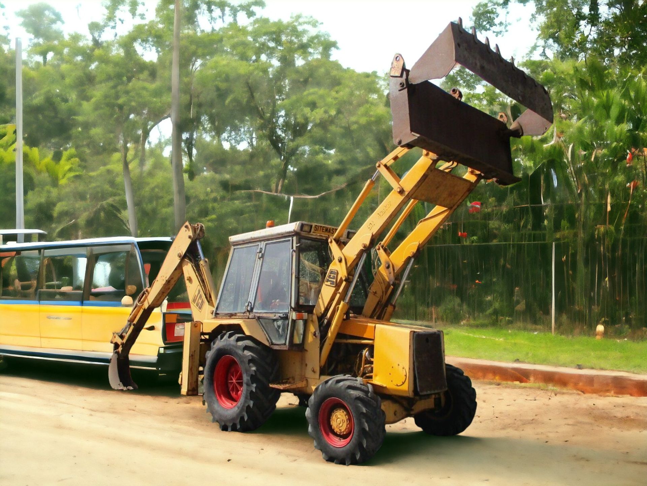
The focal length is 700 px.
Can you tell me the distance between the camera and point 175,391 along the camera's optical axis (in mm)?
10672

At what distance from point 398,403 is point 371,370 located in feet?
1.32

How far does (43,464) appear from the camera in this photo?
19.0 feet

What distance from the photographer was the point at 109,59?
94.5 feet

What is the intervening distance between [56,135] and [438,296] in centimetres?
2519

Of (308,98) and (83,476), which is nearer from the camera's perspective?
(83,476)

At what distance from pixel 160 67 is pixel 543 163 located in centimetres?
1727

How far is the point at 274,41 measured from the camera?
25.5m

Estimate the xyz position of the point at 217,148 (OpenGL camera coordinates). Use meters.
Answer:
(-4.01, 3.59, -26.56)

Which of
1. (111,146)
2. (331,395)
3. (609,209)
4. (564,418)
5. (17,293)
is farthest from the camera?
(111,146)

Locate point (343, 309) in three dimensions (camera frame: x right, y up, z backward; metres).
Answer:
(0.20, -0.66, -7.00)

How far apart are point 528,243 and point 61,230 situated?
939 inches

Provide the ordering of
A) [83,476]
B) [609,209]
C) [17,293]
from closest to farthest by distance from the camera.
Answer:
[83,476]
[17,293]
[609,209]

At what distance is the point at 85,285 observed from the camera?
10797 mm

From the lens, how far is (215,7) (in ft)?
92.6

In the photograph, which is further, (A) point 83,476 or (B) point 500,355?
(B) point 500,355

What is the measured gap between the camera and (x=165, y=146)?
39.2 metres

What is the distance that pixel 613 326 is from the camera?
1470 cm

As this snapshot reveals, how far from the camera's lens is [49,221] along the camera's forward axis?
32.7m

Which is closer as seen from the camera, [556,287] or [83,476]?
[83,476]

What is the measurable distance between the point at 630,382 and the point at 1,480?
8.44 m

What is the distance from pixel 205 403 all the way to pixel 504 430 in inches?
137

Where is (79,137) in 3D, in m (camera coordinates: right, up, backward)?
(-12.10, 5.25, -34.72)
